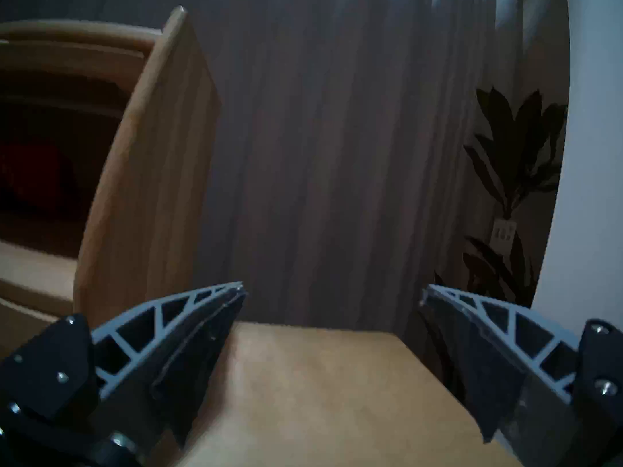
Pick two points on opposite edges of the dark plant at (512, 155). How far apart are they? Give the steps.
Real size ≈ 39.0 cm
Edges: (505, 219), (517, 114)
Apparent size = sqrt((517 - 505)^2 + (219 - 114)^2) = 106 px
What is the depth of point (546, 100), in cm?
125.4
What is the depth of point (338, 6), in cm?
110.5
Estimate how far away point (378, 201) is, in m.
1.158
